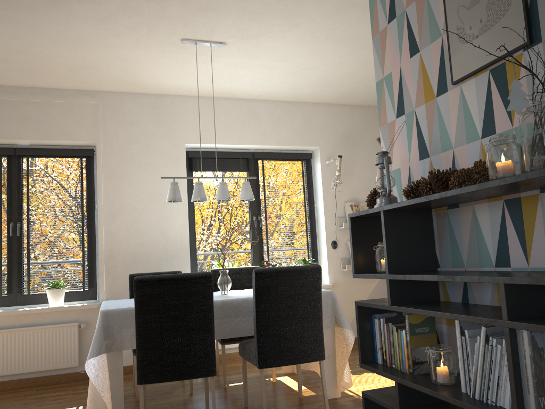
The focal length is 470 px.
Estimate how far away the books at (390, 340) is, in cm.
209.8
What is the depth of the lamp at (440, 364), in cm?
174.4
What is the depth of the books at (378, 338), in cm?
215.2
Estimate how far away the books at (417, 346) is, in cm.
190.9
